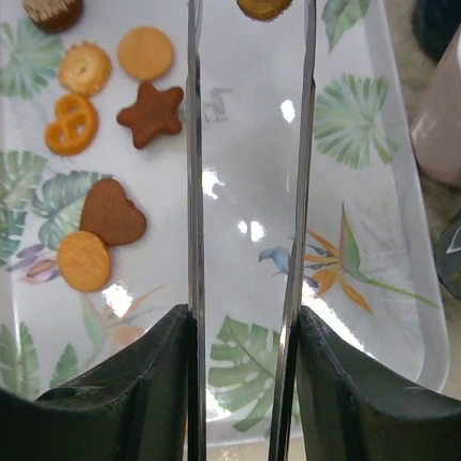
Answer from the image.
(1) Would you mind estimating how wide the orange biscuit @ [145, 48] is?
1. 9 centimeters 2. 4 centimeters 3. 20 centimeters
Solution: 2. 4 centimeters
